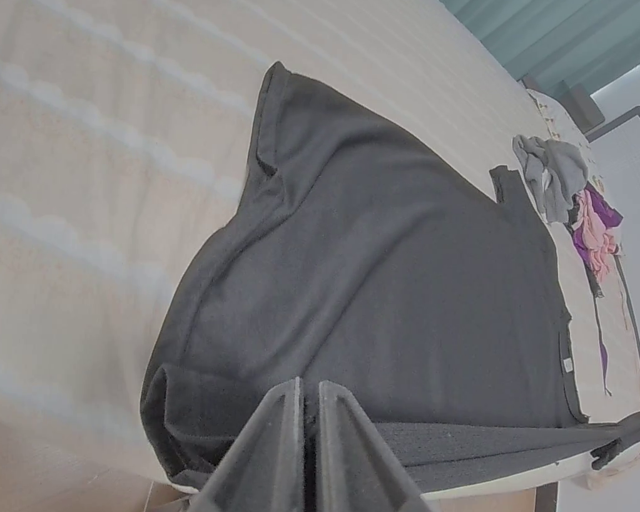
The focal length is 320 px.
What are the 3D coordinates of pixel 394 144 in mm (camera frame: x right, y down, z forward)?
(80, -118, 328)

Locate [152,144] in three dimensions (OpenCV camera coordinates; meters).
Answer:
(-0.107, -0.069, 0.184)

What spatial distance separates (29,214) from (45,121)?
0.203 feet

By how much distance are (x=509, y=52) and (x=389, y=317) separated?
69.56 inches

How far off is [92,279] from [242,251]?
0.281ft

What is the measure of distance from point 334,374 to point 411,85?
431 millimetres

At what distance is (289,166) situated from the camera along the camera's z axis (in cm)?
23.5

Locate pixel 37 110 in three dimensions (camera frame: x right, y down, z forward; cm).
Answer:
(-16.9, -8.3, 14.2)

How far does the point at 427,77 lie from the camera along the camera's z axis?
0.50m

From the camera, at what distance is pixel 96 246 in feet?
0.48

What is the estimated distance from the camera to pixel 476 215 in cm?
39.3

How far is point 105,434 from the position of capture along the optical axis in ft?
0.41

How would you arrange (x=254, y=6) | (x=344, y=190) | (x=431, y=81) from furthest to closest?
(x=431, y=81) → (x=254, y=6) → (x=344, y=190)

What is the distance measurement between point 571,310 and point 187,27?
792 mm

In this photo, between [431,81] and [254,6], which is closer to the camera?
[254,6]

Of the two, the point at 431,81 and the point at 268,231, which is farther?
the point at 431,81

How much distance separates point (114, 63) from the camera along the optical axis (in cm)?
18.2

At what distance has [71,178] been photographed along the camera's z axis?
148 mm

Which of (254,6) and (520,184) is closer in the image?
(254,6)

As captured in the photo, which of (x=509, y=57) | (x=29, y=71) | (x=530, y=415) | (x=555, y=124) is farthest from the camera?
(x=509, y=57)

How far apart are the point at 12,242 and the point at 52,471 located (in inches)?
4.36

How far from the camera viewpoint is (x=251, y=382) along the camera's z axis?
169 millimetres

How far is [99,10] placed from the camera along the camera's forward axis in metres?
0.18
